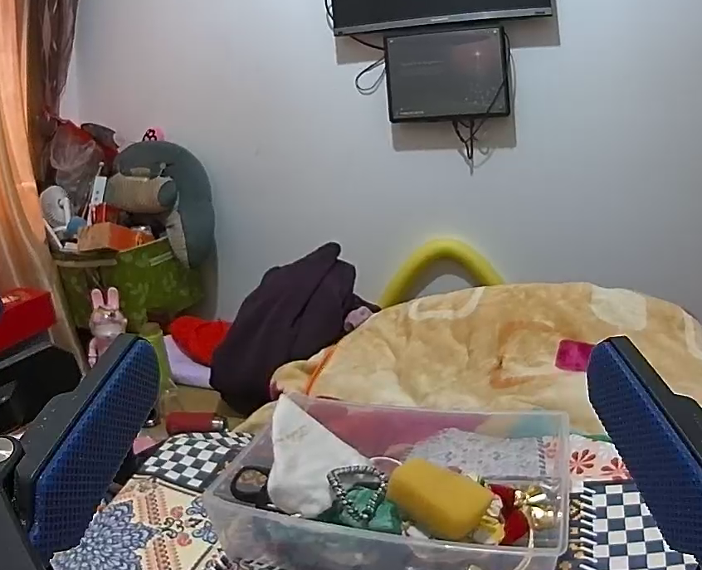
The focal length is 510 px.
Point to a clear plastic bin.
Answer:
[543, 551]

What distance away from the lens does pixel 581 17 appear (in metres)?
1.35

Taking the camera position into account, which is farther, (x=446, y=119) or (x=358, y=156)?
(x=358, y=156)

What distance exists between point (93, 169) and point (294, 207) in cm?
88.4

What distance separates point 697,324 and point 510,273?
892mm

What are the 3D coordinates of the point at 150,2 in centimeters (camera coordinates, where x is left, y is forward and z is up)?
(87.7, 182.7, 116.4)

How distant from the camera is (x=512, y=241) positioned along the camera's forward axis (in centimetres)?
167.2

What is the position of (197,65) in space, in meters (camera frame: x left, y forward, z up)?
(0.624, 1.844, 0.850)

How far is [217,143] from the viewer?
1.91 meters

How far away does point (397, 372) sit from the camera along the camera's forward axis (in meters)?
0.94

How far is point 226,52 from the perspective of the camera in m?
1.79

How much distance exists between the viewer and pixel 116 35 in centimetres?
192.8

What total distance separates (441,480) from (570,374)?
21.39 inches

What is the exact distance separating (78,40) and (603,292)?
240.5 centimetres

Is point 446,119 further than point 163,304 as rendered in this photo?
No

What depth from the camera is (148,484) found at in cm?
47.8

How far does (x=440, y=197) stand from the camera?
1.70 m

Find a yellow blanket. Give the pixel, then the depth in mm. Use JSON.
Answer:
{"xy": [510, 339], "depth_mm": 906}

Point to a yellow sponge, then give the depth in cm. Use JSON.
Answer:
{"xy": [440, 497], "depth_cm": 31.2}

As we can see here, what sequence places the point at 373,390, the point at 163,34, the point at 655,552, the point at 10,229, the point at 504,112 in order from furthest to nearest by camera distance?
the point at 163,34 → the point at 10,229 → the point at 504,112 → the point at 373,390 → the point at 655,552

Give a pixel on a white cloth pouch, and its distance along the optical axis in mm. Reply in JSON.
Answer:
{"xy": [307, 451], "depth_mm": 404}
